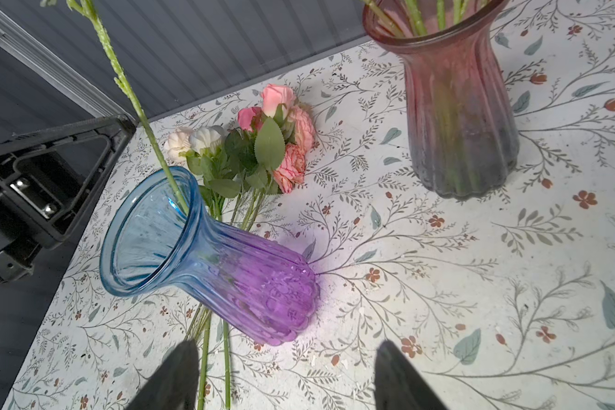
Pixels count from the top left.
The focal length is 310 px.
Suppose the blue vase @ <251, 279> and the dark reddish vase @ <461, 121> switched positions. On which side of the dark reddish vase @ <461, 121> would the blue vase @ <251, 279> then be, right or left?
(1) right
(2) left

(1)

If the robot must leave behind whichever item appears nearer the top of the photo, which of the dark reddish vase @ <461, 121> or the blue vase @ <251, 279> does it take?
(1) the blue vase
(2) the dark reddish vase

(1)

Which side of the dark reddish vase @ <461, 121> is its near side to the gripper, right or left, as the camera sees it?
(1) right
(2) left

(2)

